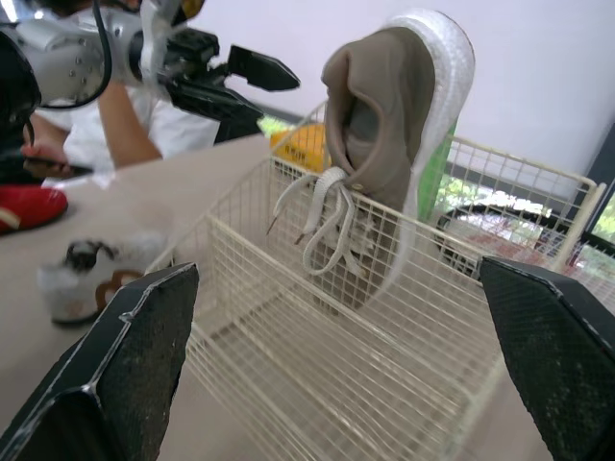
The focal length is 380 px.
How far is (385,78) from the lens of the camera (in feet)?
0.748

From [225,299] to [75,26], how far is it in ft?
0.935

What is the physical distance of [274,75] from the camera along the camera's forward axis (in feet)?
1.085

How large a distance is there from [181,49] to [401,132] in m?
0.190

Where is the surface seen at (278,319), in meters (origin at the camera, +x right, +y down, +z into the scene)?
(-0.032, 0.093, 0.403)

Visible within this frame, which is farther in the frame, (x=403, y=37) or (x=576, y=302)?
(x=403, y=37)

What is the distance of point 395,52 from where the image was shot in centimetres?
22.8

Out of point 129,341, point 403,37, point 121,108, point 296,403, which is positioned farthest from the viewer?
point 121,108

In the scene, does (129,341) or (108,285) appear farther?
(108,285)

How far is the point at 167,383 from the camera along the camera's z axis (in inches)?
3.11

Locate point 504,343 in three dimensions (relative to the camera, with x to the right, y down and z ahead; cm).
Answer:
(4.7, 2.7, 8.9)

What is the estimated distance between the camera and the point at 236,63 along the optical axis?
1.102 feet

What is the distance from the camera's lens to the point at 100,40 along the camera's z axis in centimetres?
30.9

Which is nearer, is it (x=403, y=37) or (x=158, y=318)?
(x=158, y=318)

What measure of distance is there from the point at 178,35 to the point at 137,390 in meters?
0.313

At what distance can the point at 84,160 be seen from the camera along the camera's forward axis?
0.893 metres

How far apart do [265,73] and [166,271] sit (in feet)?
0.945

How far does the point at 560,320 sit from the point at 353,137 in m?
0.212

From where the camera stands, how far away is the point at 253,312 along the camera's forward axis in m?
0.408

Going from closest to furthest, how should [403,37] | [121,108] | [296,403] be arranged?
[403,37] → [296,403] → [121,108]

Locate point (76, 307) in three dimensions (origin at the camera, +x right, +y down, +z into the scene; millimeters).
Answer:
(-227, 74, 366)

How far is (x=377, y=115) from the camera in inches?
9.38

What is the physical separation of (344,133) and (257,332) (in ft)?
0.743
